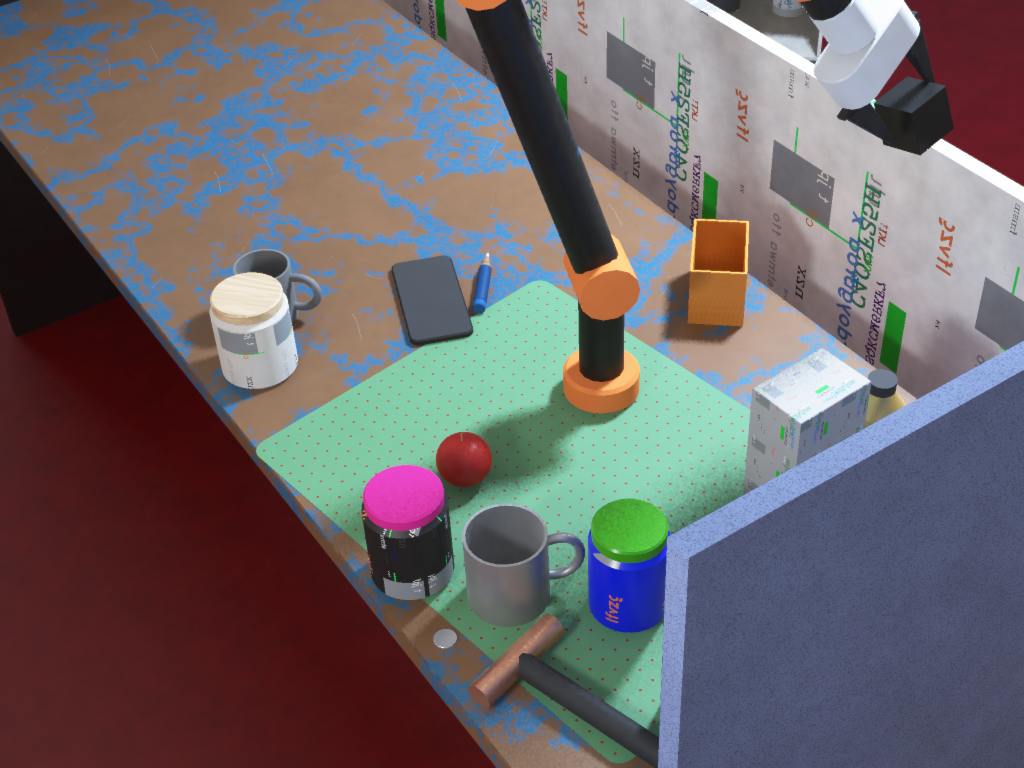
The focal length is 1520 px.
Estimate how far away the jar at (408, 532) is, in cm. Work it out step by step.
True size ≈ 13.3 cm
Opposite edges: (398, 466), (418, 598)
Apparent size = √((418 - 398)² + (598 - 466)²) = 134 px
Depth = focal length · true size / apparent size = 1520 · 13.3 / 134 = 150.9 cm
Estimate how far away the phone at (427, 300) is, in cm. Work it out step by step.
True size ≈ 7.7 cm
Opposite edges: (401, 308), (461, 292)
Apparent size = √((461 - 401)² + (308 - 292)²) = 62 px
Depth = focal length · true size / apparent size = 1520 · 7.7 / 62 = 188.8 cm
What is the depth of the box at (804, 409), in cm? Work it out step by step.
True size ≈ 13.2 cm
Opposite edges: (748, 441), (863, 377)
Apparent size = √((863 - 748)² + (441 - 377)²) = 132 px
Depth = focal length · true size / apparent size = 1520 · 13.2 / 132 = 152.0 cm
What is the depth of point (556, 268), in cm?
191.8
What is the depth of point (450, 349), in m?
1.807
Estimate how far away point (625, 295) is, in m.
1.611
